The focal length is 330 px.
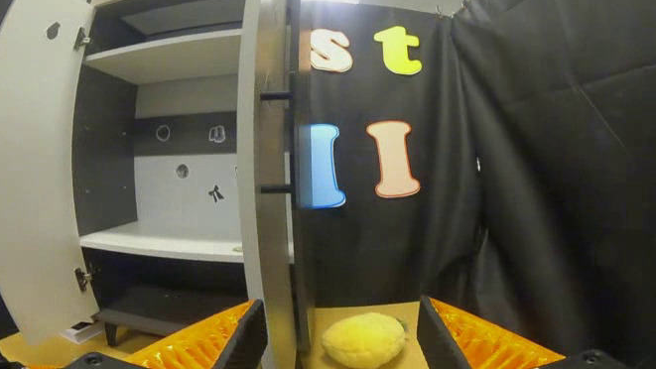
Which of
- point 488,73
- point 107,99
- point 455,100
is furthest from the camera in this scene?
point 455,100

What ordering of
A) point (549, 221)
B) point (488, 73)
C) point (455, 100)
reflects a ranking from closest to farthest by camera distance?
point (549, 221) < point (488, 73) < point (455, 100)

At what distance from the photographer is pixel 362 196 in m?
1.10

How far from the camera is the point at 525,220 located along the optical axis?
2.709 ft

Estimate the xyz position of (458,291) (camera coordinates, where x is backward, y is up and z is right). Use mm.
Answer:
(-1104, -480, 502)

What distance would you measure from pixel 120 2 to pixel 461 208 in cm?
130.6

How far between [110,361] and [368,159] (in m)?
1.08

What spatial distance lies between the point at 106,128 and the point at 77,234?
1.059 feet

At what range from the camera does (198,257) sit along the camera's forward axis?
509 millimetres

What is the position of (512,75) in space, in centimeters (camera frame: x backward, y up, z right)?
(-86.4, 40.2, 61.0)

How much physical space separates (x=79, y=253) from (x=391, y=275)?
1.00 meters

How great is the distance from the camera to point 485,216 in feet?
3.49

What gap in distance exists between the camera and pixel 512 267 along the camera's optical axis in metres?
0.87

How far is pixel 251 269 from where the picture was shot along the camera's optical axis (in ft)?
0.92

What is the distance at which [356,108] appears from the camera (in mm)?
1126

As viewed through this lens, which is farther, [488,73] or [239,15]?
[488,73]

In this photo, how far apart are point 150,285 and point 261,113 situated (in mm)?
740

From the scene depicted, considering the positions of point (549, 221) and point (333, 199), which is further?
point (333, 199)

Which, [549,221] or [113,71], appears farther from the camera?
[549,221]

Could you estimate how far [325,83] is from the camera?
1.11 meters

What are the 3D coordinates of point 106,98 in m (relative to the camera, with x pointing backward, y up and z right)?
(-0.656, 0.244, -0.584)

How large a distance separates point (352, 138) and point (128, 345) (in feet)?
3.40

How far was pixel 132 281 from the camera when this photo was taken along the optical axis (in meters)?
0.72
